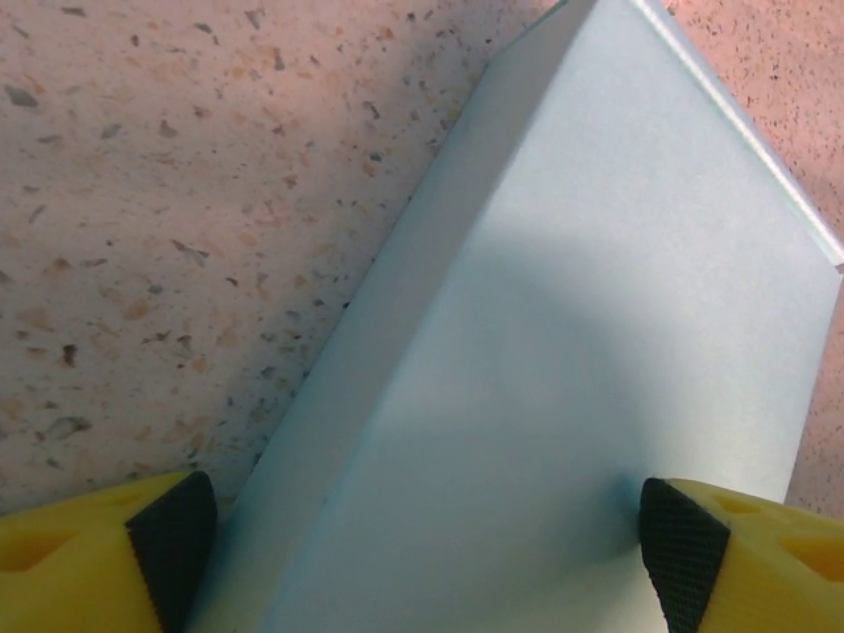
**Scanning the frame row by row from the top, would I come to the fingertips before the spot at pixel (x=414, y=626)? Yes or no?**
Yes

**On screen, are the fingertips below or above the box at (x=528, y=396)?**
Below

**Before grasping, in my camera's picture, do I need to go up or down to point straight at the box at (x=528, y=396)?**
Up

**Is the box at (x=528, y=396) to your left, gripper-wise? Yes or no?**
No

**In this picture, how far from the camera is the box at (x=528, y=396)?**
8.4 cm

